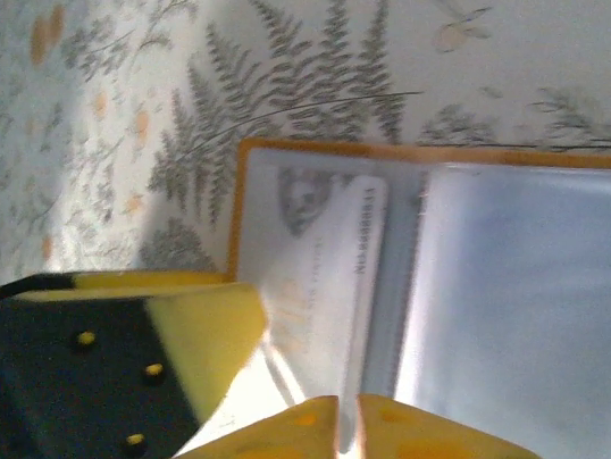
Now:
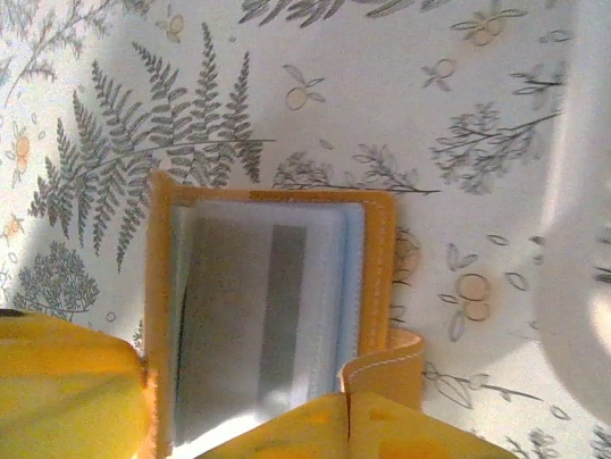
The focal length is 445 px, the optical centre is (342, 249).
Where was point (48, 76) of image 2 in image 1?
[164, 46]
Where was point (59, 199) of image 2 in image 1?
[176, 173]
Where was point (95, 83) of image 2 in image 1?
[211, 47]
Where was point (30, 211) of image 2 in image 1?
[149, 187]
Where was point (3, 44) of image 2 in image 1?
[124, 20]
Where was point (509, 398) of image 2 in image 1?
out of view
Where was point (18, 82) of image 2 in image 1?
[137, 56]
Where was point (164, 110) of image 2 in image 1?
[285, 69]
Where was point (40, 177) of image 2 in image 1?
[158, 152]
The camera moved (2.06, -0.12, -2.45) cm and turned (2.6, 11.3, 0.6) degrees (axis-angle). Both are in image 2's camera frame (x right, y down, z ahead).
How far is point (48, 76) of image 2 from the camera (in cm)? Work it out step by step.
In image 1: (164, 46)
Lens distortion: small
Corrected for the turn = (164, 46) rotated by (-2.6, -11.3, -0.6) degrees = (55, 52)
Parallax in y = 52 − 76 = -24 px
Pixels from centre = 52 − 249 = -197 px
Depth = (focal length × move down − pixels from centre × move ahead) ÷ parallax = (445 × (-0.12) − (-197) × (-2.45)) ÷ (-24) = (-53.4 − 482.65) ÷ (-24) = -536.05 ÷ (-24) = 22.3 cm
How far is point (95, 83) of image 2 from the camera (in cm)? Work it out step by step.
In image 1: (211, 47)
Lens distortion: small
Corrected for the turn = (211, 47) rotated by (-2.6, -11.3, -0.6) degrees = (110, 57)
Parallax in y = 57 − 83 = -26 px
Pixels from centre = 57 − 249 = -192 px
Depth = (focal length × move down − pixels from centre × move ahead) ÷ parallax = (445 × (-0.12) − (-192) × (-2.45)) ÷ (-26) = (-53.4 − 470.4) ÷ (-26) = -523.8 ÷ (-26) = 20.1 cm
